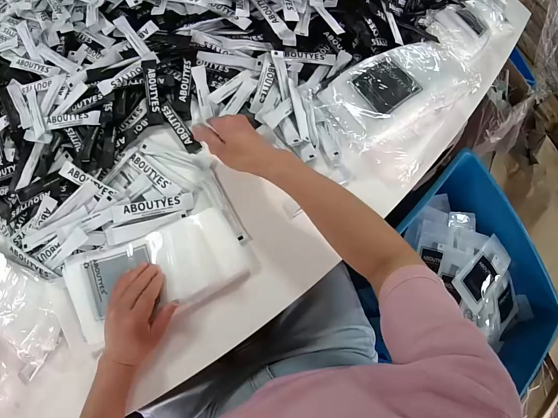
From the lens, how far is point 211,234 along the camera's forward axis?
41.8 centimetres

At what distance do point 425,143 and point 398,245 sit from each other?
24.6 cm

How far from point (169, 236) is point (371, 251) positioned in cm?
26.1

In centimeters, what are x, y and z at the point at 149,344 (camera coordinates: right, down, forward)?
(-15.6, 17.4, 35.4)

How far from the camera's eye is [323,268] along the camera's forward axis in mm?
459

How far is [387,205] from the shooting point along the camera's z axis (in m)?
0.49

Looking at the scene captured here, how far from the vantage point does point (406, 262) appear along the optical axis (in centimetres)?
35.1

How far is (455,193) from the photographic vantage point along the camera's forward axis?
80.9cm

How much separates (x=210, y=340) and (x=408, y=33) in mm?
652

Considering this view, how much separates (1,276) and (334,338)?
56.7 cm

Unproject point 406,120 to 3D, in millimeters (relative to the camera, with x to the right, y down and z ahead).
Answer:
(213, -138, 479)

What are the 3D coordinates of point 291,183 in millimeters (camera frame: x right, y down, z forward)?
(16, -32, 399)

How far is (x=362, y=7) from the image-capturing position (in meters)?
0.51

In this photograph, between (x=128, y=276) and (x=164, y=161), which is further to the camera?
(x=164, y=161)

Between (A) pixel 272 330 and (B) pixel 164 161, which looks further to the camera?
(A) pixel 272 330

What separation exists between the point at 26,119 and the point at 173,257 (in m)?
0.37

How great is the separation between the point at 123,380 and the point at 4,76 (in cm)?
60.3

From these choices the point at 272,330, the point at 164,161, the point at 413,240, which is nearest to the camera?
the point at 164,161

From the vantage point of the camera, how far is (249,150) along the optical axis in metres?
0.40

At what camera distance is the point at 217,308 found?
0.41 metres

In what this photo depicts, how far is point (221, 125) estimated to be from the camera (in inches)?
16.25

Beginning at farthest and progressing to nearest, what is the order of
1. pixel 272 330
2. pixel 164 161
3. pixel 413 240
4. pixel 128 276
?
pixel 413 240
pixel 272 330
pixel 164 161
pixel 128 276

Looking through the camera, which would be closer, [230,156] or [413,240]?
[230,156]
